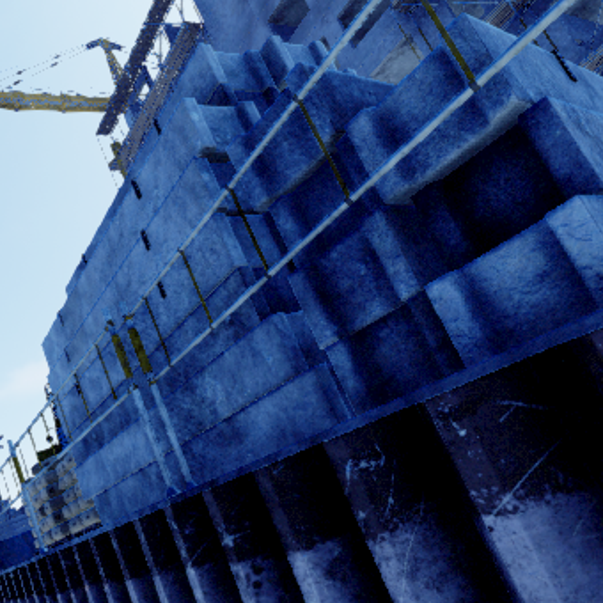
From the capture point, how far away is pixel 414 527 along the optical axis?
1906 mm

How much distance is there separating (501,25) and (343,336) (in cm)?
2665

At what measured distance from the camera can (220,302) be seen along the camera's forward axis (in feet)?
11.8

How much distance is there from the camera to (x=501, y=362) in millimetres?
1846

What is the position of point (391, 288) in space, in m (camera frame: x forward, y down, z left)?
(2.40, -0.05, -0.35)

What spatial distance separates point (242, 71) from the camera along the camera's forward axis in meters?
4.54

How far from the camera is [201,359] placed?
12.7ft

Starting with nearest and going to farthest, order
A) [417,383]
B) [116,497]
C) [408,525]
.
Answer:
[408,525] < [417,383] < [116,497]

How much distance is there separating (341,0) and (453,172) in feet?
107

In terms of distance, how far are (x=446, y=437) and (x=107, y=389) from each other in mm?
4122

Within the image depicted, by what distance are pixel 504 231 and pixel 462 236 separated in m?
0.15

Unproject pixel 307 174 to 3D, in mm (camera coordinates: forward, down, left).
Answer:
(2693, -587, -12)

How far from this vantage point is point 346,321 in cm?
257

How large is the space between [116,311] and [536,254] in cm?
359

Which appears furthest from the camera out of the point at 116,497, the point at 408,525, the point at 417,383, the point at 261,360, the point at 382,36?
the point at 382,36

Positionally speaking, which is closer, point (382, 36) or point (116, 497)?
point (116, 497)

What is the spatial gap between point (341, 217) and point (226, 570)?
1917mm

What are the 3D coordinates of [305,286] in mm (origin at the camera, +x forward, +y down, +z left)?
(2621, -65, -5)

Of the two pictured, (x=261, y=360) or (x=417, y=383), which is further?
(x=261, y=360)

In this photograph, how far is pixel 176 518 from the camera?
3012 millimetres

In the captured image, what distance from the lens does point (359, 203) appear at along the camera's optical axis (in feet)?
8.41

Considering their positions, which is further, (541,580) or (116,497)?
(116,497)

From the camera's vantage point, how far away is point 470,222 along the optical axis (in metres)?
2.32
